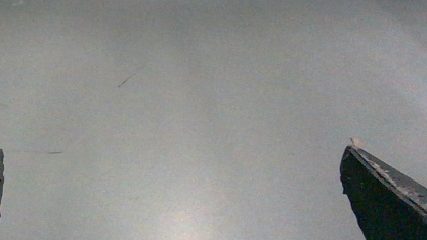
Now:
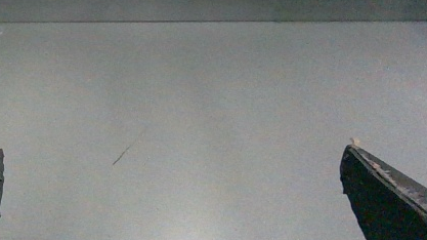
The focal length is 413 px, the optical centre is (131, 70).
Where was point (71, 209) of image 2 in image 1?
[85, 120]
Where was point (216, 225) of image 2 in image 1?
[196, 129]
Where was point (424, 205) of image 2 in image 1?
on the gripper
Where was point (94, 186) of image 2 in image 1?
[102, 106]
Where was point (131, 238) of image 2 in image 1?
[131, 137]
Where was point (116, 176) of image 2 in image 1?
[119, 100]
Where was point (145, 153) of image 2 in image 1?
[142, 85]
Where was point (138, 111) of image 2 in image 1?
[136, 58]
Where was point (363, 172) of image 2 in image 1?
on the gripper
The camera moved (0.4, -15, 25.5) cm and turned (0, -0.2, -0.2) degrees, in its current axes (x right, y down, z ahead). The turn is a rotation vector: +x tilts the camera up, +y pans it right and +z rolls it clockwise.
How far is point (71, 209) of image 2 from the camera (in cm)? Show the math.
Same point in image 1: (85, 120)
Lens distortion: small
Corrected for the turn = (85, 120) rotated by (0, 0.2, 0.2) degrees = (86, 120)
Disparity in y = 120 - 209 = -89 px
Pixels from centre = 120 - 70 = 50 px
Depth = (focal length × move down - pixels from centre × move ahead) / disparity = (413 × (-15) - 50 × 25.5) / (-89) = (-6195 - 1275) / (-89) = -7470 / (-89) = 83.9 cm
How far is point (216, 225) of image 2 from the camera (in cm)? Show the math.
Same point in image 1: (196, 129)
Lens distortion: small
Corrected for the turn = (196, 129) rotated by (0, 0.2, 0.2) degrees = (197, 129)
Disparity in y = 129 - 225 = -96 px
Pixels from centre = 129 - 70 = 59 px
Depth = (focal length × move down - pixels from centre × move ahead) / disparity = (413 × (-15) - 59 × 25.5) / (-96) = (-6195 - 1504.5) / (-96) = -7699.5 / (-96) = 80.2 cm
